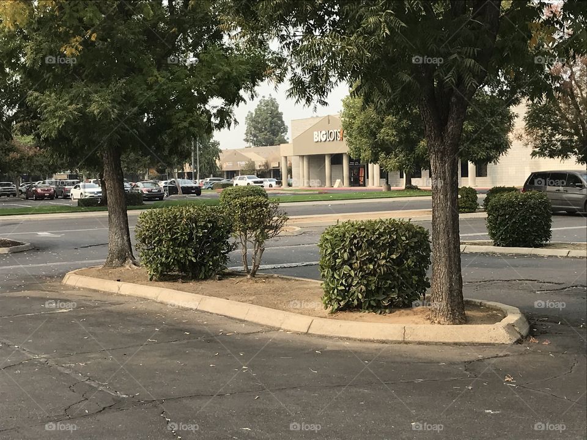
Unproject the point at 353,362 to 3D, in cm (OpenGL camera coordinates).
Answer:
(58, -138, -655)

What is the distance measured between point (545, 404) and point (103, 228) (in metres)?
20.4

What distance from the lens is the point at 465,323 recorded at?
25.6ft

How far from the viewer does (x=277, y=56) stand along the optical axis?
27.2ft

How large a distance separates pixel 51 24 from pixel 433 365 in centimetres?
832

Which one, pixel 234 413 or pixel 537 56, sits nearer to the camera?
pixel 234 413

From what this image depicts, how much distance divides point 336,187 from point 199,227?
6105 centimetres

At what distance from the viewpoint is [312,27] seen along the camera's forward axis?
7949 millimetres

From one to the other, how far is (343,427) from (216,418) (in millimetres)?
950

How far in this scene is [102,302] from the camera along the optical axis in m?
9.84

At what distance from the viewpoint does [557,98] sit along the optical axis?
2548 cm

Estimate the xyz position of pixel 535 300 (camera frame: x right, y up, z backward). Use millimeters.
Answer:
(3490, -1169, -9711)

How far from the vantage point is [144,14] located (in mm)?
11398

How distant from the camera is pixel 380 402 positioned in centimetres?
536

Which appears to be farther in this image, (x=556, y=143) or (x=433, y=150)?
(x=556, y=143)

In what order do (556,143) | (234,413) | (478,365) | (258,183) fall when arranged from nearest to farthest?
(234,413) → (478,365) → (556,143) → (258,183)

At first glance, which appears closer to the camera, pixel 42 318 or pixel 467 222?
pixel 42 318

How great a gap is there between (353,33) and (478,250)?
9.32 m

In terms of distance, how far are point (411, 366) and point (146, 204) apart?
3549cm

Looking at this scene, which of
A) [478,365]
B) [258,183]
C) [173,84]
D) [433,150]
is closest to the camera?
[478,365]

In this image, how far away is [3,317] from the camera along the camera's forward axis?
28.7 ft

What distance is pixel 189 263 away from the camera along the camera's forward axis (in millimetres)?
10719

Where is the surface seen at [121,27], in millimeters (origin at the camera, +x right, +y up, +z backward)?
(-2783, 3131, -10922)
